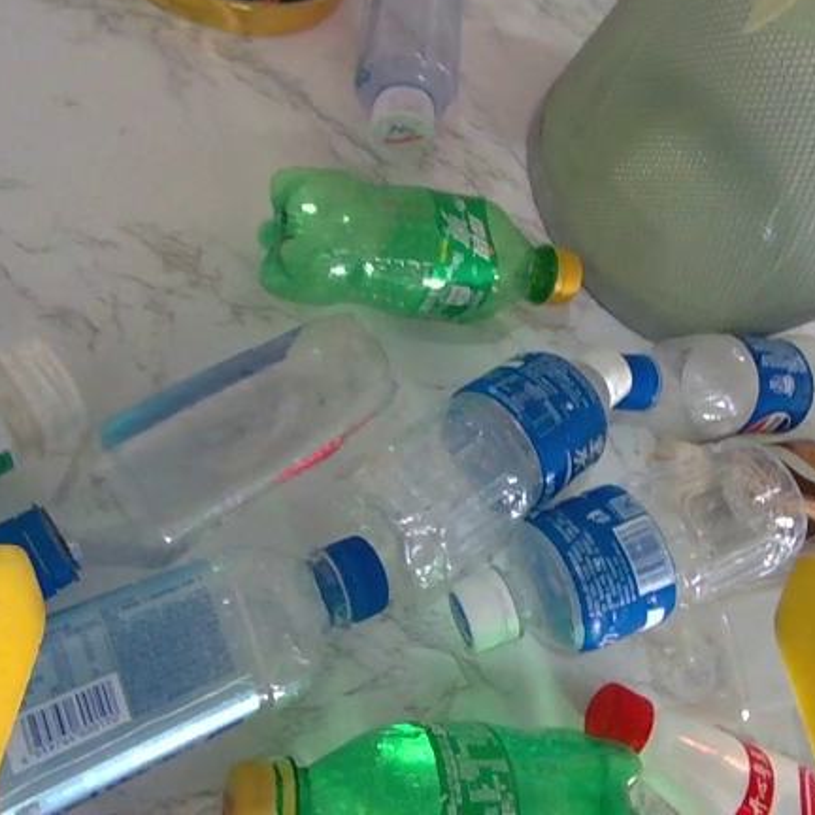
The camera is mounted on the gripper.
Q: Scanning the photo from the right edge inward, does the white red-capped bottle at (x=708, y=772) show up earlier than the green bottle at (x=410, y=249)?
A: Yes
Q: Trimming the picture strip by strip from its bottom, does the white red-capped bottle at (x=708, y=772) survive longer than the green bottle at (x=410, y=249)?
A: No
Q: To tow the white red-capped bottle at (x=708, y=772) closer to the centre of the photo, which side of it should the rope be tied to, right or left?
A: Left
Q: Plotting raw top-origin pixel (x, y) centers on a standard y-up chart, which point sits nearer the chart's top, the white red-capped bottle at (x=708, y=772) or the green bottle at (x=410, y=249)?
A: The white red-capped bottle
